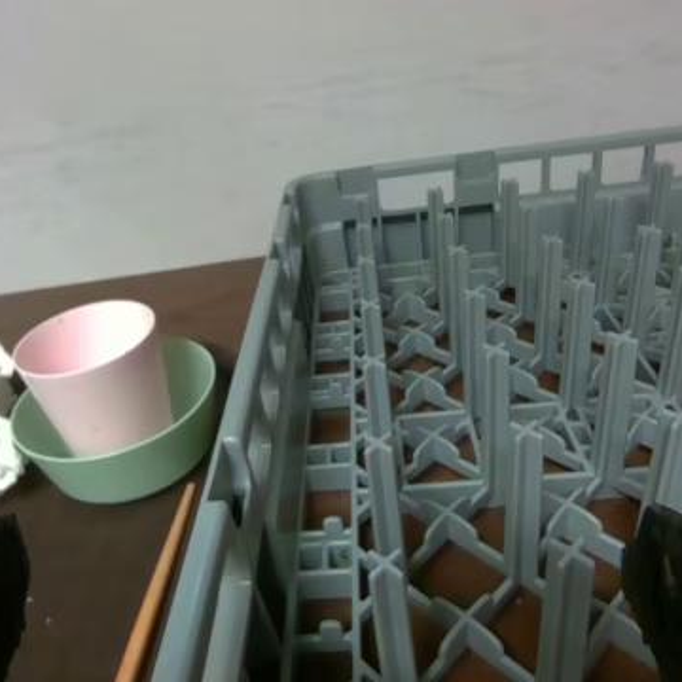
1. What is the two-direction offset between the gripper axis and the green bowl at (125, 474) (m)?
You'd move 0.100 meters left and 0.125 meters down.
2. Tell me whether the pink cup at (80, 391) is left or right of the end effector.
Hmm, left.
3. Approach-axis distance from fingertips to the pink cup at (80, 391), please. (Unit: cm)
It's 19.1 centimeters.
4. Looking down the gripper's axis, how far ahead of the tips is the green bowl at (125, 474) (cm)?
Roughly 18.7 centimeters ahead of the tips.
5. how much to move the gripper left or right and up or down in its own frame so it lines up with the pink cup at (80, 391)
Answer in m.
The gripper should go 0.117 meters left and 0.078 meters down.
